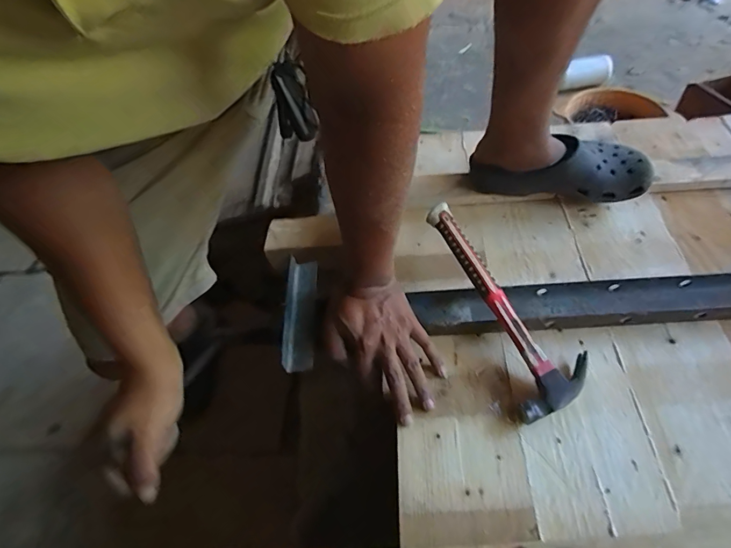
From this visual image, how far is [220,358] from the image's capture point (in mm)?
1025

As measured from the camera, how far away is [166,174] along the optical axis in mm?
458

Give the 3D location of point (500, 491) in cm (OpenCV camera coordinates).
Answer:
(13.5, 21.7, 41.9)

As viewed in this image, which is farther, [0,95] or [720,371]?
[720,371]

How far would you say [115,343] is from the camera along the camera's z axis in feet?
1.319

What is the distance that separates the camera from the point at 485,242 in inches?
24.15

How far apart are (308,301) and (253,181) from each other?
683 millimetres

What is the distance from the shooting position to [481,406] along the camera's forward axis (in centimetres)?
47.3

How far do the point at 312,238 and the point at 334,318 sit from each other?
0.361 meters

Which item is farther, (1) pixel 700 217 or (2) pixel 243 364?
(2) pixel 243 364

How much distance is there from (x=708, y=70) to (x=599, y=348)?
123.7 centimetres

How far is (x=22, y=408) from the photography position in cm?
116.1

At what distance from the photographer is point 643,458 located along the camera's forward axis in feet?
1.382

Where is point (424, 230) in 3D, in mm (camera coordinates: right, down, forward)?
(89, -65, 630)

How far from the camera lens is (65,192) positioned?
0.400 m

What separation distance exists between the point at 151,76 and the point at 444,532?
0.444 m

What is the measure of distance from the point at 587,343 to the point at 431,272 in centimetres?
22.0

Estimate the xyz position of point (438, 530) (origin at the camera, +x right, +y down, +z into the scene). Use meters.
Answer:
(0.071, 0.246, 0.407)

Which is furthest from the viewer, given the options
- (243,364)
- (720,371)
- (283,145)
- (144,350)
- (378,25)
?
(283,145)

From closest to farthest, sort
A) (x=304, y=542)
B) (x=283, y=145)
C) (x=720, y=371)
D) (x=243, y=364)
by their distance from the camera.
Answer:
1. (x=720, y=371)
2. (x=304, y=542)
3. (x=243, y=364)
4. (x=283, y=145)

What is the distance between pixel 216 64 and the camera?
0.997ft

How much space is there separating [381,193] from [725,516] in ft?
1.436

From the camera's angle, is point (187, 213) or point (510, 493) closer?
point (510, 493)
